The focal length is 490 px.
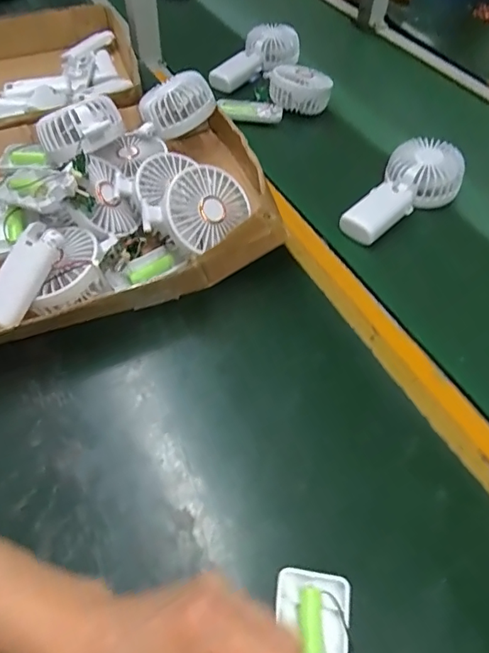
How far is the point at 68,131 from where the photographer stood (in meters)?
0.497

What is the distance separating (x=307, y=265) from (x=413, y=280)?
187mm

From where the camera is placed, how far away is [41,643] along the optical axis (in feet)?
0.763

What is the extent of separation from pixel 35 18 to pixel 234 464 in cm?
82.1

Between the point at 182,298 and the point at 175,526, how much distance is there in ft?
0.705

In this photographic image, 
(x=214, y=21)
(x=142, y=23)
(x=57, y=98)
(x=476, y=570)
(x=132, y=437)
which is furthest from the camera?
(x=214, y=21)

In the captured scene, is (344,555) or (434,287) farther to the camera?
(434,287)

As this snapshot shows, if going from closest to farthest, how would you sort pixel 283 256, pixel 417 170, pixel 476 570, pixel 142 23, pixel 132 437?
1. pixel 476 570
2. pixel 132 437
3. pixel 283 256
4. pixel 417 170
5. pixel 142 23

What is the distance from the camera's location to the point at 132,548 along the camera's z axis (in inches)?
13.36

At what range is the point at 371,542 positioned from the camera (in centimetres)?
33.7

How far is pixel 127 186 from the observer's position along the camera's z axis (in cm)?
49.2

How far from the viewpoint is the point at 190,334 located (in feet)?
1.519

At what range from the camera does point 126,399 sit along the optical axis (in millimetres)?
414

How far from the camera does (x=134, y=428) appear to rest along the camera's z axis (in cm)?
39.7

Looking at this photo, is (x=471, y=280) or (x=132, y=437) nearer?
(x=132, y=437)

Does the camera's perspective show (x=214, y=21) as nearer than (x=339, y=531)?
No

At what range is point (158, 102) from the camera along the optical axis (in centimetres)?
56.1

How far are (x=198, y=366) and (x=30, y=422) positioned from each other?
146 millimetres

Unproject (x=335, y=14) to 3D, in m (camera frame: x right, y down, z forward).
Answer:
(0.193, -0.661, 1.039)

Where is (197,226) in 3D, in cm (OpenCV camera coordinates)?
(-4.4, -9.4, 45.7)

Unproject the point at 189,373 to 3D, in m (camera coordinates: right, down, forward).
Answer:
(-0.049, 0.042, 0.435)

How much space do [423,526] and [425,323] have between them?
1.088ft

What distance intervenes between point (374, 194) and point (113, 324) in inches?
12.88
